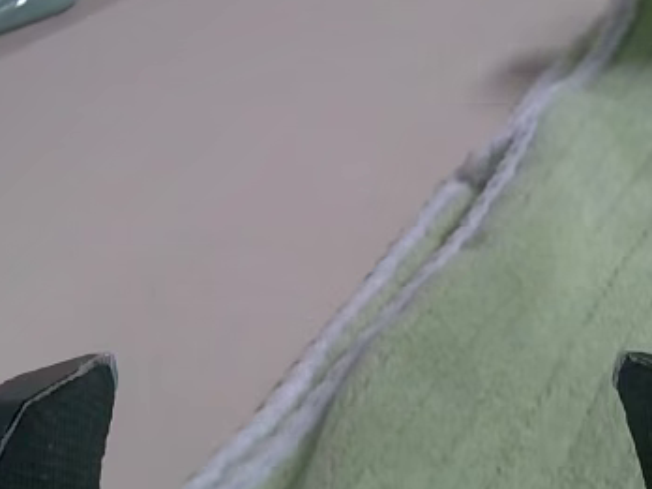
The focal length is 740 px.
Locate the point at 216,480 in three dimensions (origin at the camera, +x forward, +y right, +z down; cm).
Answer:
(16.9, -2.6, 5.6)

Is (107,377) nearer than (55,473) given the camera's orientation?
No

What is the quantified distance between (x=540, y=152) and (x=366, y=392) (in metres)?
0.118

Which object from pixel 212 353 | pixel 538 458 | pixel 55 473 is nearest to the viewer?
pixel 55 473

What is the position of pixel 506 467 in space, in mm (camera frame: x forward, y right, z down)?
(162, 40, 50)

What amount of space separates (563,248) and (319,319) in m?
0.076

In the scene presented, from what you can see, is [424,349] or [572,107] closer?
[424,349]

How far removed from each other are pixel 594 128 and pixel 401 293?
4.17 inches

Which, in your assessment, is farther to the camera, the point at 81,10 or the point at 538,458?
the point at 81,10

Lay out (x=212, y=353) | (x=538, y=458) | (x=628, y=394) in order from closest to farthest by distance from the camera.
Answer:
(x=628, y=394)
(x=538, y=458)
(x=212, y=353)

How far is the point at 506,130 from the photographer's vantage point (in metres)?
0.287

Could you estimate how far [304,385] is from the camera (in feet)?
0.629

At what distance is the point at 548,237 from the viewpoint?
0.744ft

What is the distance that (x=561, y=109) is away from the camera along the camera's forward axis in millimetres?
282

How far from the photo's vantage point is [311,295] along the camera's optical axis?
22.7 cm

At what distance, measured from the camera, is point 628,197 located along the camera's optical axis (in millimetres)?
242

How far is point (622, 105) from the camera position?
0.944 feet

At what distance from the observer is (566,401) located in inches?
7.02

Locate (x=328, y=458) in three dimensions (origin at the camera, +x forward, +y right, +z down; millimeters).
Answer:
(167, 1, 49)

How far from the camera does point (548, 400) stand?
179 millimetres

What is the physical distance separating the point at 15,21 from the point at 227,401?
1.278 ft

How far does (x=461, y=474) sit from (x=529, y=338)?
50 mm

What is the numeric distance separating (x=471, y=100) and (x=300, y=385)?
0.176 m
